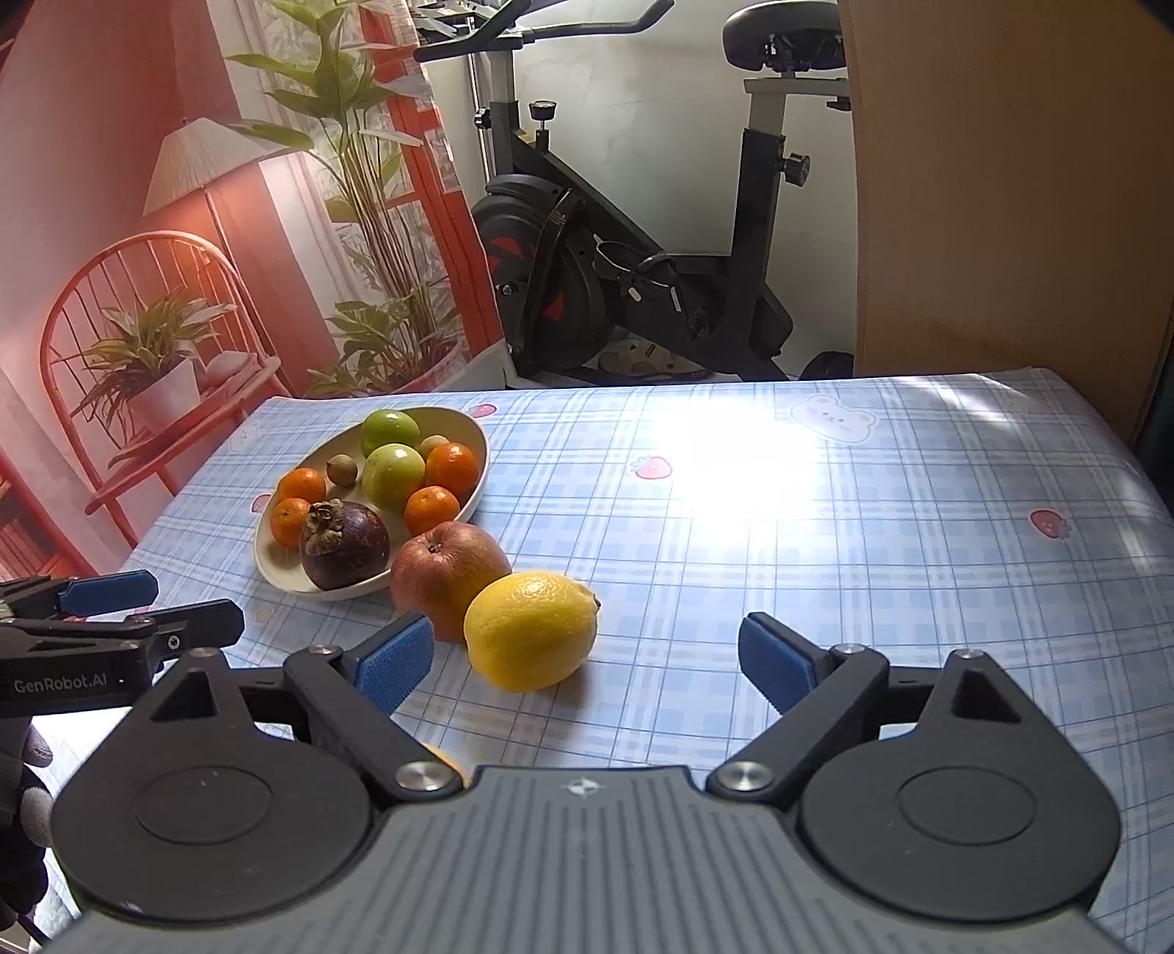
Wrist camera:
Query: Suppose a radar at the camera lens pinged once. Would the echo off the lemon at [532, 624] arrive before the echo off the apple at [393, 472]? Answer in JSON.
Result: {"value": "yes"}
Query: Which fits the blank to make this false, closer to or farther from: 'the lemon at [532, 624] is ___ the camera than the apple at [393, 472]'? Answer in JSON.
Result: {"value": "farther from"}
